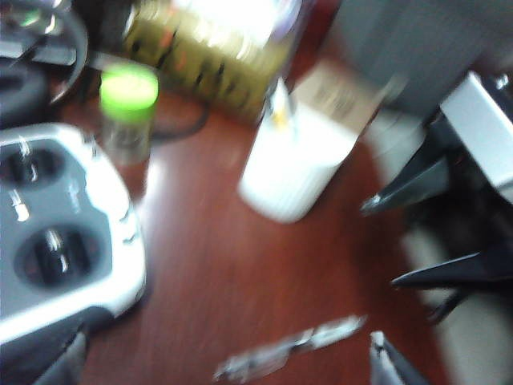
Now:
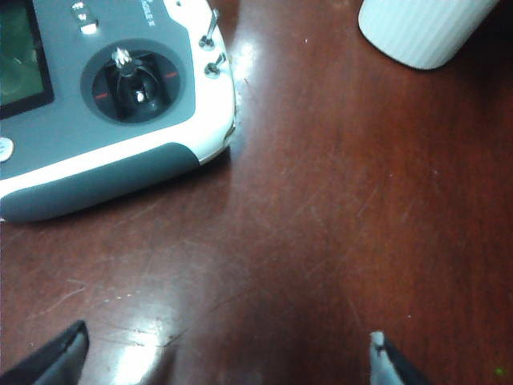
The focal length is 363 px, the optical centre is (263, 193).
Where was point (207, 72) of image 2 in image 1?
[123, 242]
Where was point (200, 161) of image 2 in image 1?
[116, 317]
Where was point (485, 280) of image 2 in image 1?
out of view
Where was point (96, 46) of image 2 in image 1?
[30, 231]
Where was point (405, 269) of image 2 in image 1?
[288, 382]
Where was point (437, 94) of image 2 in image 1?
[301, 236]
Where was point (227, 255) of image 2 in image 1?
out of view
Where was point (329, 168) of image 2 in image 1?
[224, 303]
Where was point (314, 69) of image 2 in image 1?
[209, 224]
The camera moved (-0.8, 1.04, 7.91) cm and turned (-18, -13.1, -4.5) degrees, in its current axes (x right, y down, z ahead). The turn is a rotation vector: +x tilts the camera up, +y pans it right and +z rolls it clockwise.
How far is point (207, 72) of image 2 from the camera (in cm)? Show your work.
Match in image 1: (123, 242)
Lens distortion: small
Without the rotation = (123, 242) rotated by (18, 13.1, 4.5) degrees = (213, 120)
Parallax in y = 120 - 72 = 48 px
Pixels from centre = 120 - 193 = -73 px
Depth = (focal length × move down - pixels from centre × move ahead) / parallax = (363 × 1.04 - (-73) × 7.91) / 48 = (377.52 - (-577.43)) / 48 = 954.95 / 48 = 19.9 cm
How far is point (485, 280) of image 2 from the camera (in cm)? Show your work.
Match in image 1: out of view, so can't triangulate
Estimated depth ≈ 23.3 cm
